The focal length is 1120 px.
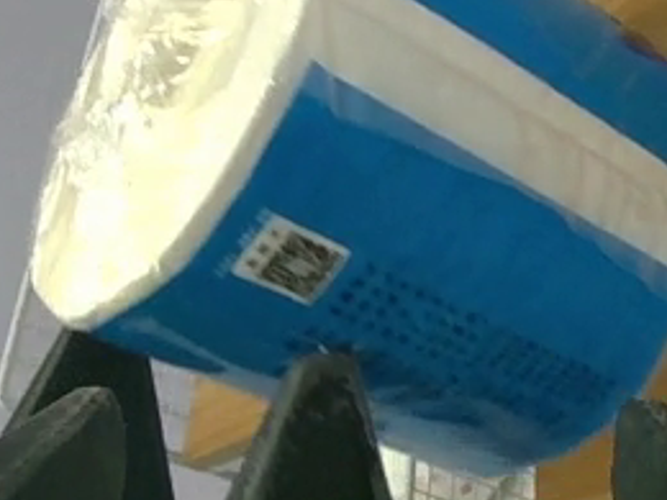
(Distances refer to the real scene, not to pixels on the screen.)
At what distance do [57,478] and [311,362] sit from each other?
8.2 centimetres

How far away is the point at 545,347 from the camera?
0.203 metres

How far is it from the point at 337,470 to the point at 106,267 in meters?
0.054

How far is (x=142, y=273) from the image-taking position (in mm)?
183

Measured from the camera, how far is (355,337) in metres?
0.196

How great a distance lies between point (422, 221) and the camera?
0.185 m

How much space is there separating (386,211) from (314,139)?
0.018 metres

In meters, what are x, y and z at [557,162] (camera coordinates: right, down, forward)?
(0.040, -0.015, 0.197)

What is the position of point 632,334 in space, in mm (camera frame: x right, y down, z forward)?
(57, 16, 208)

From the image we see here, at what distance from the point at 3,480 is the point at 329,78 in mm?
87

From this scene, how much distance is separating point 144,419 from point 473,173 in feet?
0.422

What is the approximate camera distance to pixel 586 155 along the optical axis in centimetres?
20.1

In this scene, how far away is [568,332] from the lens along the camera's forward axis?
203 mm

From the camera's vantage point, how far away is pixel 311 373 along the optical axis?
0.195 m

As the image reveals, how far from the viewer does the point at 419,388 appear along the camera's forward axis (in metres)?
0.206

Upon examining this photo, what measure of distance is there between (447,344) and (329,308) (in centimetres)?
2.4

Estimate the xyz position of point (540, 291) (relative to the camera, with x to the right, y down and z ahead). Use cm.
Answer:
(3.7, 0.7, 19.8)

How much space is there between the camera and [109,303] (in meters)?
0.190
